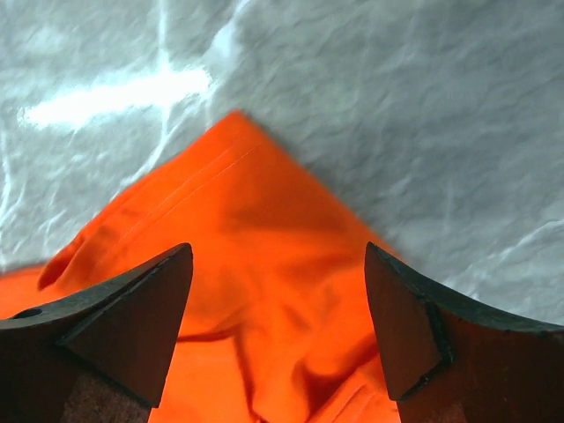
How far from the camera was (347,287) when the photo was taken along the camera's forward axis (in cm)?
18.0

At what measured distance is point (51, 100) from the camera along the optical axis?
0.510 ft

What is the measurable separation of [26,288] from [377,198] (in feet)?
0.62

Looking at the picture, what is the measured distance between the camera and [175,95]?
6.13 inches

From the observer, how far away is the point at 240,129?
0.512 feet

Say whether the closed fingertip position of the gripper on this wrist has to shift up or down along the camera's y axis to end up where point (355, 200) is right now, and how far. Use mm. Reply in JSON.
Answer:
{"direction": "up", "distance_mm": 23}

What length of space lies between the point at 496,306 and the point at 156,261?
0.19 meters

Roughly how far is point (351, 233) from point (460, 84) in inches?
3.33

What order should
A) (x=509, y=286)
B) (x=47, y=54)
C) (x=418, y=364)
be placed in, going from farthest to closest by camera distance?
(x=509, y=286) > (x=47, y=54) > (x=418, y=364)

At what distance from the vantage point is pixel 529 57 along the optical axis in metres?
0.15

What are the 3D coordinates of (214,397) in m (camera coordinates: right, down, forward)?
(-0.040, 0.102, 0.187)

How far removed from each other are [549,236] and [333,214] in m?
0.12

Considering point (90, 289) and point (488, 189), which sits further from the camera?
point (488, 189)

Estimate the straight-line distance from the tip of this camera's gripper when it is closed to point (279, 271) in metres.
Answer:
0.03

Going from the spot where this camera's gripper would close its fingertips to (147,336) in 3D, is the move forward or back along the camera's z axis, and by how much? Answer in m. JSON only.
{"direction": "back", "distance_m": 0.046}

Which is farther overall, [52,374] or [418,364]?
[418,364]

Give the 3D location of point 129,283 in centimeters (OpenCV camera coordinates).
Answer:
(-4.5, 2.1, 9.9)

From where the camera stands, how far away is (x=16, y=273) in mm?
185

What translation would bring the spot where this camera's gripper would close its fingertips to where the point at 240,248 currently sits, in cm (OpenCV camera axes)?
(-1.9, 0.0, 2.2)

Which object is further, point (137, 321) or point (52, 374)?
point (137, 321)

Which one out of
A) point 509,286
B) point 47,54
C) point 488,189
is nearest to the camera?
point 47,54

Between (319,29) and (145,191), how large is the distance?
0.11 m

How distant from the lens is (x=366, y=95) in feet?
0.51

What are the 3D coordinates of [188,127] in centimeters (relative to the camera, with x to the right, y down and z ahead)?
(-4.7, -3.8, 16.0)

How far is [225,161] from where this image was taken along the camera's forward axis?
158 mm

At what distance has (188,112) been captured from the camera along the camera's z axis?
0.519ft

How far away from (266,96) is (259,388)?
0.500 ft
